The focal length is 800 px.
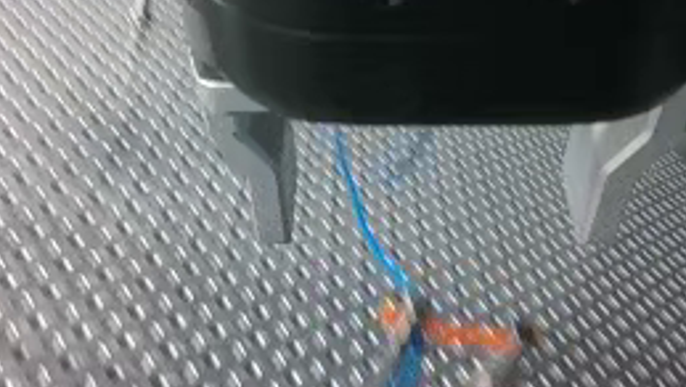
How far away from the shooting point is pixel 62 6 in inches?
24.90

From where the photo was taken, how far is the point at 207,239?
0.46 meters

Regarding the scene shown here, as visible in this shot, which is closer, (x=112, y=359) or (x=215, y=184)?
(x=112, y=359)

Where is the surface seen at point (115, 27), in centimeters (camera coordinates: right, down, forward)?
(-17.7, -12.9, 63.1)

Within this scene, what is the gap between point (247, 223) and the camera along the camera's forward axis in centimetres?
47.8

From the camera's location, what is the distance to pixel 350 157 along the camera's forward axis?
0.58 metres

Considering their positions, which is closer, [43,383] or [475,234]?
[43,383]

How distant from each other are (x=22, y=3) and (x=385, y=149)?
29.5 cm

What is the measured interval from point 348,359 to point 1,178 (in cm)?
21.2

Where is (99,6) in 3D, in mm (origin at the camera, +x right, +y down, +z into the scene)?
(-195, -150, 652)

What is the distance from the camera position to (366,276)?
472 mm

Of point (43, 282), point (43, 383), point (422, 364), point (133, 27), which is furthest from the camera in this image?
point (133, 27)

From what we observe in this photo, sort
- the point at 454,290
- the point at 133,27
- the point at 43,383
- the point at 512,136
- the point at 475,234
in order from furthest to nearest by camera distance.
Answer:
the point at 512,136
the point at 133,27
the point at 475,234
the point at 454,290
the point at 43,383

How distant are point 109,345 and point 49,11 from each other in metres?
0.34

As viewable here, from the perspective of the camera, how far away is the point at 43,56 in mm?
562

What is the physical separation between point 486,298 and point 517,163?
0.19 metres

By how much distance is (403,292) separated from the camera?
1.543 ft

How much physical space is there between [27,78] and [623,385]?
42.0 cm

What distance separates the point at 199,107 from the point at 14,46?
0.429 ft

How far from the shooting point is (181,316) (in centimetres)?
40.4

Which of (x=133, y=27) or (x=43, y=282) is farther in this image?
(x=133, y=27)

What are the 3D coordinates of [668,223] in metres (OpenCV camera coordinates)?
(0.264, 0.025, 0.645)

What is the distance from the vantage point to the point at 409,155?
60.7 centimetres
